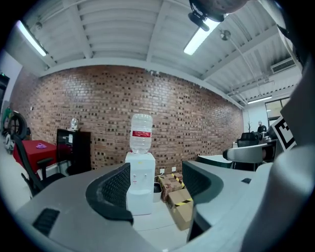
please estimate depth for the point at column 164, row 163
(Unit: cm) Measured from the camera, the point at column 164, row 163 is 136.9 cm away.
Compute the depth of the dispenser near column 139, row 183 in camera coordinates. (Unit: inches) The dispenser near column 139, row 183 lies at roughly 27.2 in from the camera.
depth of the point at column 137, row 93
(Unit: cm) In this image, the depth of the point at column 137, row 93 is roughly 131.8 cm.
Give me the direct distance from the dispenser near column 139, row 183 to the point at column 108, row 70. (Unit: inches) A string stretched from the dispenser near column 139, row 183 to the point at column 108, row 70 would measure 78.5 in.
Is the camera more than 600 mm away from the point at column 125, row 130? yes
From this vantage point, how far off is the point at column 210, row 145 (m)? Looking through the camera, the point at column 210, row 145 is about 1.764 m away.
